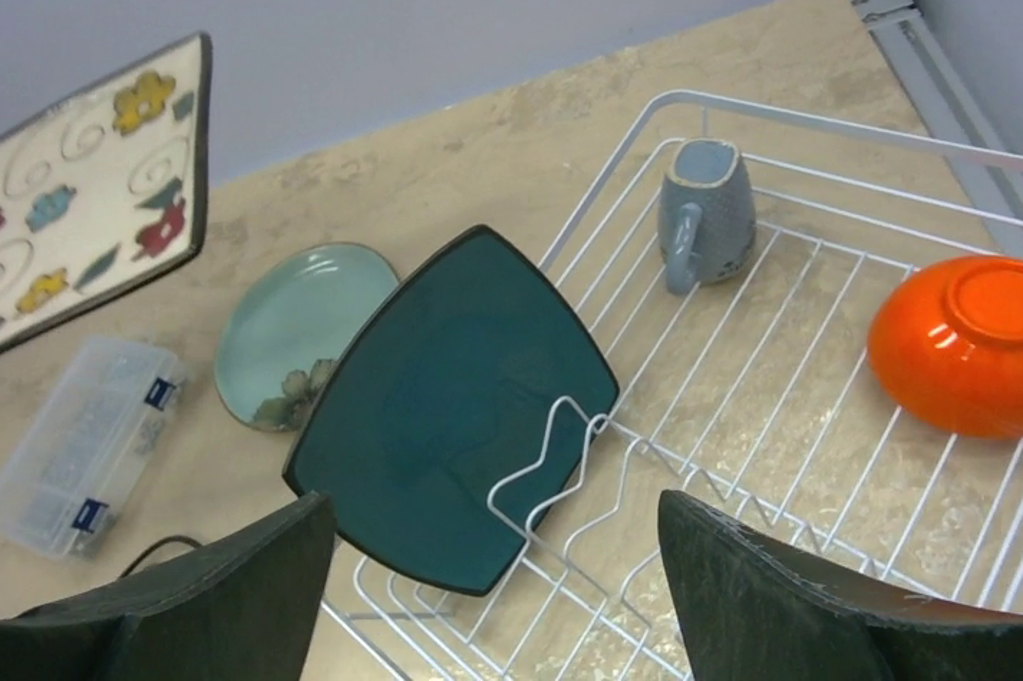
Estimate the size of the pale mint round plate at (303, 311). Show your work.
Actual size ≈ 19.5 cm
Edge pixels: (216, 382), (381, 255)
Apparent size = √((381 - 216)² + (382 - 255)²) = 208 px
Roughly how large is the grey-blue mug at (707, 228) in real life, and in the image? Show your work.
Actual size ≈ 9.9 cm
Edge pixels: (707, 139), (707, 283)
Apparent size = 283 - 139 = 144 px
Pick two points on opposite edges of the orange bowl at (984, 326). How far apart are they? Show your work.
Actual size ≈ 9.8 cm
Edge pixels: (982, 257), (982, 436)
Apparent size = 436 - 257 = 179 px
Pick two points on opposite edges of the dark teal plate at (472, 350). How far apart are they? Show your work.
Actual size ≈ 18.5 cm
Edge pixels: (367, 554), (544, 275)
Apparent size = √((544 - 367)² + (554 - 275)²) = 330 px
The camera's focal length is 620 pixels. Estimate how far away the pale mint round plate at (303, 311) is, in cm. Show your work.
Depth = focal length · actual size / apparent size = 620 · 19.5 / 208 = 58.1 cm
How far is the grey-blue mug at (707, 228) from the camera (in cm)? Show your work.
Depth = focal length · actual size / apparent size = 620 · 9.9 / 144 = 42.6 cm
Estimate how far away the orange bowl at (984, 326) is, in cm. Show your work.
Depth = focal length · actual size / apparent size = 620 · 9.8 / 179 = 33.9 cm
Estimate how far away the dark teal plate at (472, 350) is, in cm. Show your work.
Depth = focal length · actual size / apparent size = 620 · 18.5 / 330 = 34.8 cm
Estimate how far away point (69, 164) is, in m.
0.379
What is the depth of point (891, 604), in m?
0.072
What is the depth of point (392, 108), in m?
0.713
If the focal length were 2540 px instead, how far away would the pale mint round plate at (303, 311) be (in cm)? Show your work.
Depth = focal length · actual size / apparent size = 2540 · 19.5 / 208 = 238.1 cm
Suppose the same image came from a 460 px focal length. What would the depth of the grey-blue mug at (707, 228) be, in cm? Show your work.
Depth = focal length · actual size / apparent size = 460 · 9.9 / 144 = 31.6 cm
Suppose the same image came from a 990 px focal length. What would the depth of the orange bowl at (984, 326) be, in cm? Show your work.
Depth = focal length · actual size / apparent size = 990 · 9.8 / 179 = 54.2 cm
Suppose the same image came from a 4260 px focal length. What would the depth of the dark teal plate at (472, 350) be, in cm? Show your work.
Depth = focal length · actual size / apparent size = 4260 · 18.5 / 330 = 238.8 cm
